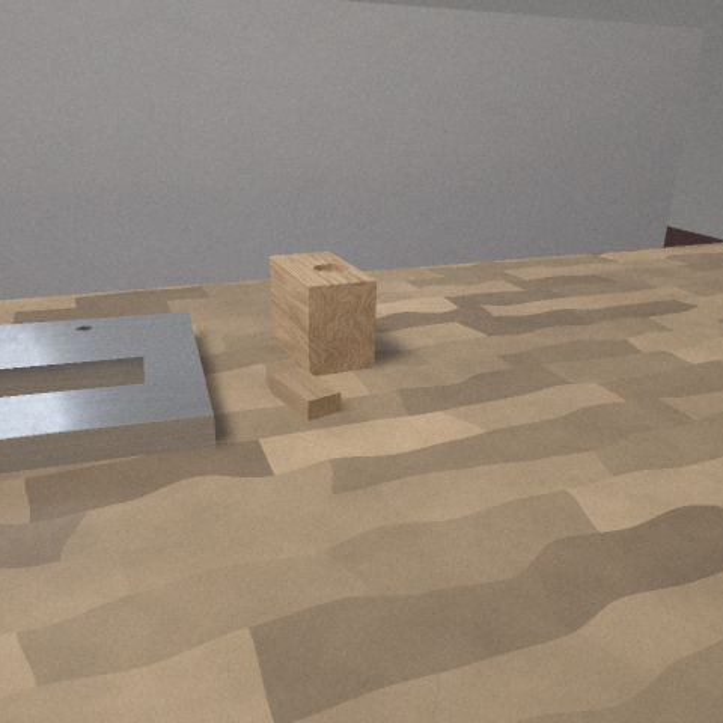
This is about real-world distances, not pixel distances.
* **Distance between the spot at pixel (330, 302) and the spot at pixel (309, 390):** 6 centimeters
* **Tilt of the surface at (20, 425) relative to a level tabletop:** 0°
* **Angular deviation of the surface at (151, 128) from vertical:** 0°
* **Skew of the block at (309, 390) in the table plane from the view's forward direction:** 36°
